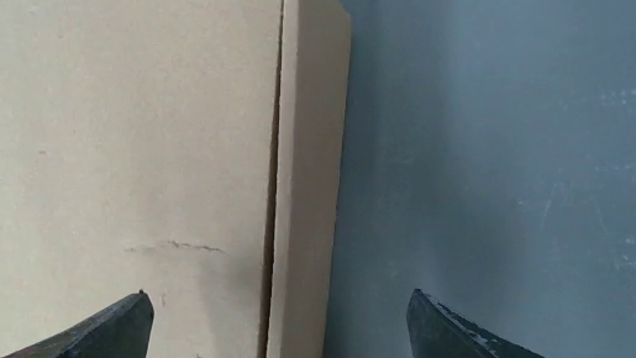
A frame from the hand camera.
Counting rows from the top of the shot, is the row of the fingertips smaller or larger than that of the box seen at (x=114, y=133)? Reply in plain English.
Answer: The row number is larger for the fingertips.
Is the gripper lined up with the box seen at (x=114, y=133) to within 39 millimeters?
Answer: No
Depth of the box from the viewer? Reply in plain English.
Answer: About 181 millimeters.
